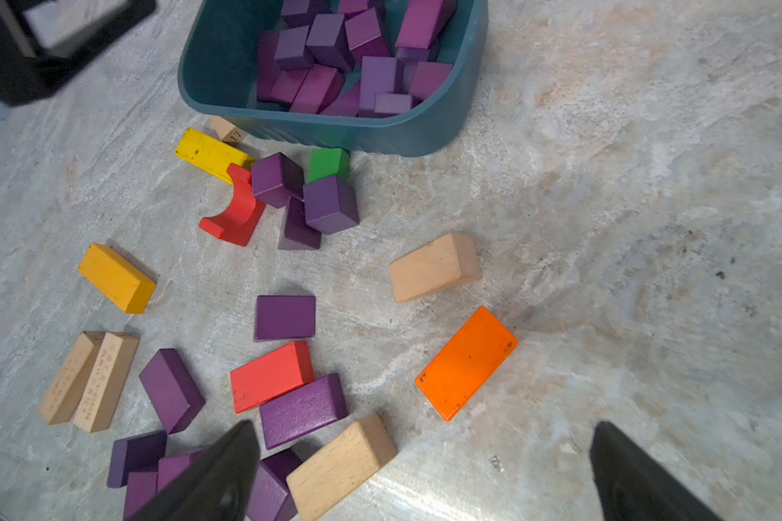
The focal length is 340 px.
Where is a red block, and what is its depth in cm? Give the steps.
Pixel: (271, 376)
Endpoints: (232, 393), (310, 358)
Span in pixels = sqrt((310 - 232)^2 + (393 - 358)^2) = 85 px
Real span ≈ 6.7 cm
Depth = focal length * real span / span in pixels = 340 * 6.7 / 85 = 26.8 cm
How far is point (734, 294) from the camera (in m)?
0.205
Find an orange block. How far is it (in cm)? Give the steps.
Pixel: (468, 362)
Endpoints: (431, 401), (501, 324)
Span in pixels = sqrt((501 - 431)^2 + (401 - 324)^2) = 104 px
Real span ≈ 6.3 cm
Depth = focal length * real span / span in pixels = 340 * 6.3 / 104 = 20.6 cm
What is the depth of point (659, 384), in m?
0.206
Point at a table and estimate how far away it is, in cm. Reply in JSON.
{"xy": [704, 206], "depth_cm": 21.9}
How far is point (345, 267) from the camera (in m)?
0.283
